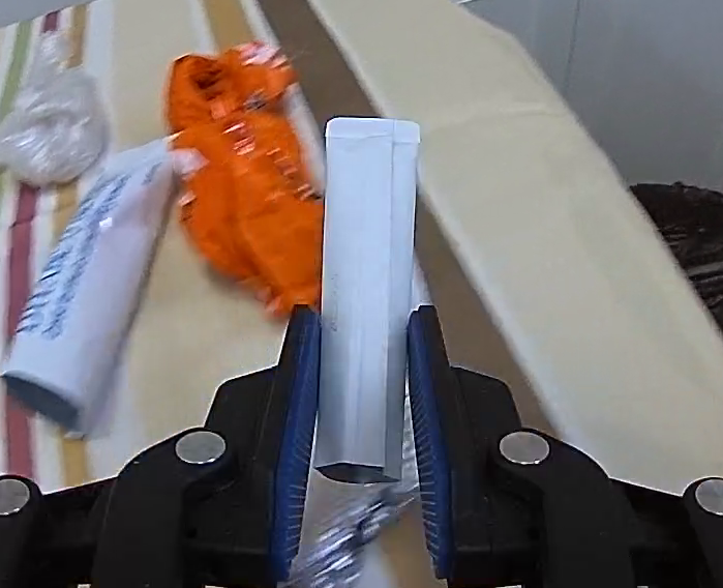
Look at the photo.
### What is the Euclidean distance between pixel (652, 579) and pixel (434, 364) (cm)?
5.0

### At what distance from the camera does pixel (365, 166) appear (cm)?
13.6

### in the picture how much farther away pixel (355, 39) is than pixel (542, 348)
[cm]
11.3

